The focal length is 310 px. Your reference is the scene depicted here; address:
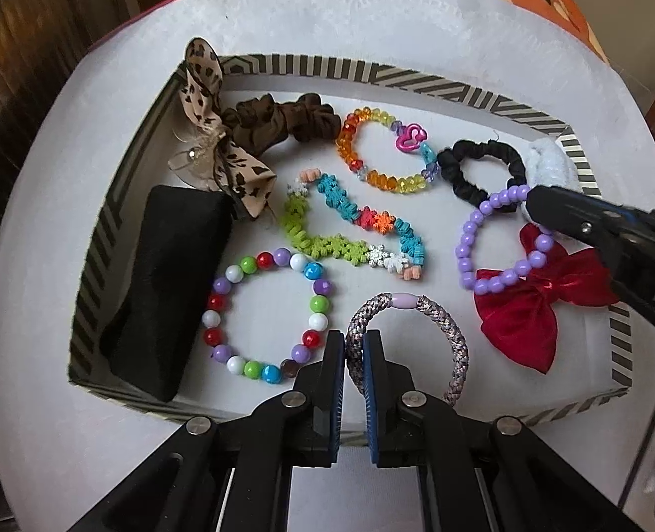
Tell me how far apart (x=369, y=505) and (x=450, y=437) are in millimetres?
108

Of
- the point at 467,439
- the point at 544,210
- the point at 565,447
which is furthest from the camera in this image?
the point at 565,447

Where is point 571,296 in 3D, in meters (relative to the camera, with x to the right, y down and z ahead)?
(0.148, 0.020, 0.144)

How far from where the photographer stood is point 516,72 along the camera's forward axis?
0.703ft

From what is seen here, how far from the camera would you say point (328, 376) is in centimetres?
9.3

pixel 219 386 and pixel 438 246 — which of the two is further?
pixel 438 246

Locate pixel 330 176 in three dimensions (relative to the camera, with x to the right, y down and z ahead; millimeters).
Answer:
(1, -54, 180)

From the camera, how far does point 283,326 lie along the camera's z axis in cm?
15.5

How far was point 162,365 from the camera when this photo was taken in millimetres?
119

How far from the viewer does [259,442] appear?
63mm

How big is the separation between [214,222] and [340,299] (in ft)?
0.250

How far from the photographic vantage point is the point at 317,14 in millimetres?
203

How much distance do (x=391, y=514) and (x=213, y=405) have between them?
0.369 feet

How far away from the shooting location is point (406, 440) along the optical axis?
6.8cm

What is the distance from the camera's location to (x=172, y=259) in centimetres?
12.9

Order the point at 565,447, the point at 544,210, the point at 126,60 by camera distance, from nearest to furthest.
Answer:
1. the point at 544,210
2. the point at 565,447
3. the point at 126,60

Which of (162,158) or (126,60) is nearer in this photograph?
(162,158)

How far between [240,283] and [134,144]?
11.0 cm

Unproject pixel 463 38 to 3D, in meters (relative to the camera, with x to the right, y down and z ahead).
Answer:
(0.122, -0.214, 0.206)

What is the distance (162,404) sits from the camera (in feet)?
0.407

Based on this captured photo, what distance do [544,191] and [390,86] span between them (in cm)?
14.1

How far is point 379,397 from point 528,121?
9.89 inches

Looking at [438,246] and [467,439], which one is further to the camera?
[438,246]
